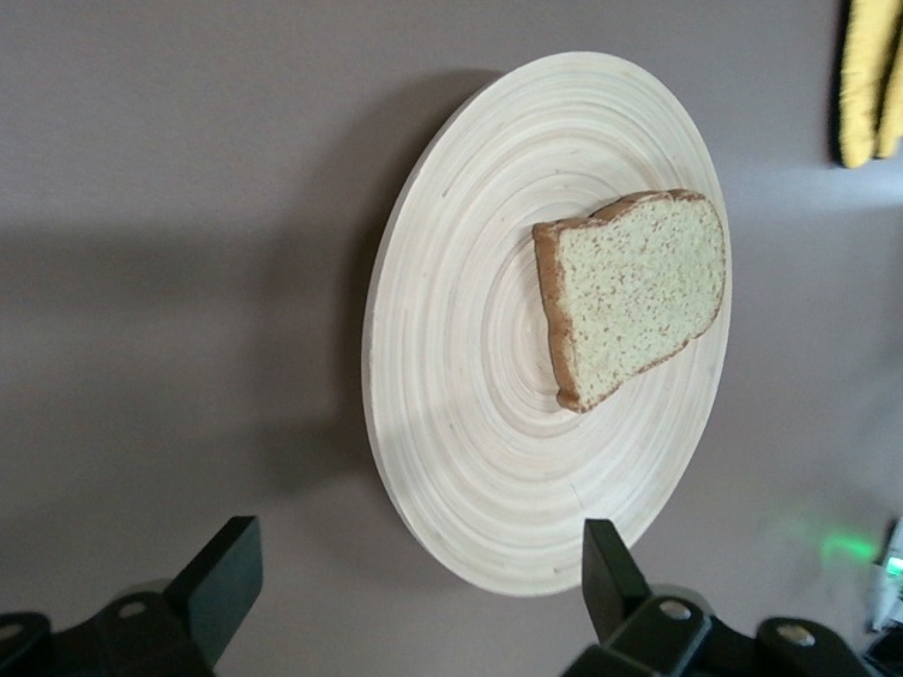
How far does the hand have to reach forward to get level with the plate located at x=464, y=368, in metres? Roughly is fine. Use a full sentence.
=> Along where the gripper points, the separation between its tips and the plate located at x=464, y=368 is 0.13 m.
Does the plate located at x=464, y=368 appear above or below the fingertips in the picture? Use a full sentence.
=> The plate located at x=464, y=368 appears above the fingertips in the picture.
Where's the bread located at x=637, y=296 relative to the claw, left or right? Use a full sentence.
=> Aligning the TCP with the bread located at x=637, y=296 requires a shift to the right.
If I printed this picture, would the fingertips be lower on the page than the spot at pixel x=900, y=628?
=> No.
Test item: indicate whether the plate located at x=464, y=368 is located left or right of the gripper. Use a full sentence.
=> With respect to the fingers, the plate located at x=464, y=368 is located on the right.
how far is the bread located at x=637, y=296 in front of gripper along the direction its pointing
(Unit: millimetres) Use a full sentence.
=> Only counting the approach direction, the bread located at x=637, y=296 is forward of the fingertip plane by 187 mm.
